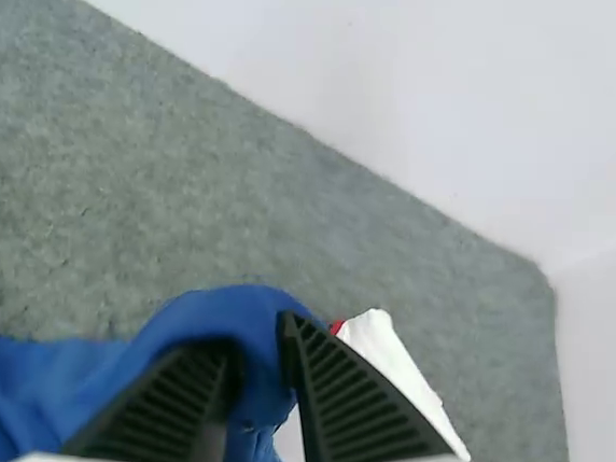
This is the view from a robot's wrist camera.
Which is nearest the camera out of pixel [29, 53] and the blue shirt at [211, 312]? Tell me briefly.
That would be the blue shirt at [211, 312].
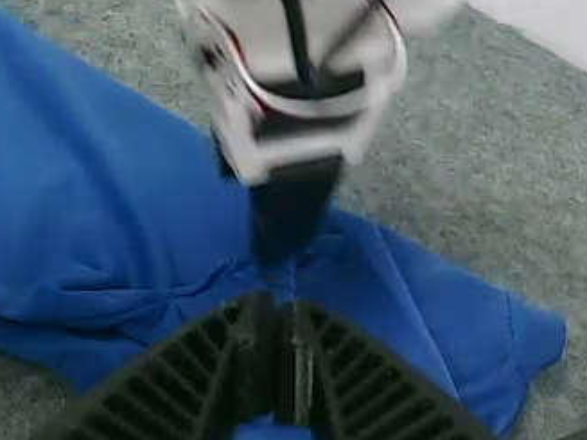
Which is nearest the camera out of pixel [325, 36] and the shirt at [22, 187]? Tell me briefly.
That would be pixel [325, 36].
